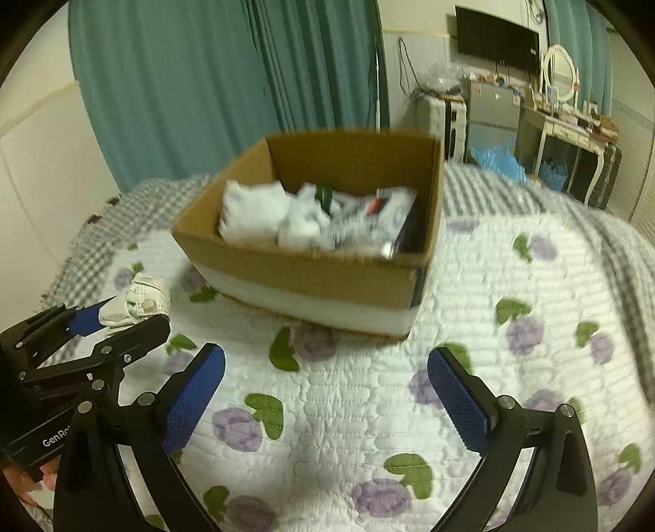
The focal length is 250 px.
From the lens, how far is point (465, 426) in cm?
6.8

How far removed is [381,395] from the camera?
0.634ft

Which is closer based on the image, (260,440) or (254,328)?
(260,440)

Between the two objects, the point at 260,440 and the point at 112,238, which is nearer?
the point at 260,440

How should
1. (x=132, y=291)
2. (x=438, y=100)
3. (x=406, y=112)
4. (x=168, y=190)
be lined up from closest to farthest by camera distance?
(x=132, y=291)
(x=168, y=190)
(x=438, y=100)
(x=406, y=112)

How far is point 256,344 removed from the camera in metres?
0.243

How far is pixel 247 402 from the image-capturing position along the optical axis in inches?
7.90

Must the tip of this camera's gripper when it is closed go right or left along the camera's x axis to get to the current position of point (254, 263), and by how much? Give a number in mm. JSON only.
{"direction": "left", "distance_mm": 52}

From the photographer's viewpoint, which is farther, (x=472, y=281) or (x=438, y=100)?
(x=438, y=100)

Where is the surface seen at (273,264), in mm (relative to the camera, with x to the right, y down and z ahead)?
(-35, -6, 163)

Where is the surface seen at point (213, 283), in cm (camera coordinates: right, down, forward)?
(-11.4, 0.9, 23.8)

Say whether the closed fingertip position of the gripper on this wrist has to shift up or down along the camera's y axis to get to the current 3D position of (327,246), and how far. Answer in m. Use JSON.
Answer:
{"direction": "up", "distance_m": 0.057}

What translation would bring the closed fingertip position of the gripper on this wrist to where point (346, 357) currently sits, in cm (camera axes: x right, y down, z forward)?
(1.6, 3.7, 8.8)

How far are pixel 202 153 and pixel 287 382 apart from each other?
1.253 m

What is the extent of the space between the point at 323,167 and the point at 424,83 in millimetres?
1831

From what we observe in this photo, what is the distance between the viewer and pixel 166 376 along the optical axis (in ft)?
0.751

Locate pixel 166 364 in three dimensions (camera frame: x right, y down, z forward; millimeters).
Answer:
(-192, 107, 243)

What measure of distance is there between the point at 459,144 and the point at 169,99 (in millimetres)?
1676

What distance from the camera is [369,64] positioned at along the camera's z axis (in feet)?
4.635

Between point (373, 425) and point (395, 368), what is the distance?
5.5 cm

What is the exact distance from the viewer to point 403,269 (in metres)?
0.129

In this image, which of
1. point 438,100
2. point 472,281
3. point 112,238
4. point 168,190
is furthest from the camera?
point 438,100

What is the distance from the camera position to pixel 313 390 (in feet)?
0.676

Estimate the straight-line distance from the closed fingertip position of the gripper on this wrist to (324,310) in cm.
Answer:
6.2

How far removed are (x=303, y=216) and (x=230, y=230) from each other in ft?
0.229

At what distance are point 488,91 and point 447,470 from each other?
6.001ft

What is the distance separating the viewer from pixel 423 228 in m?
0.189
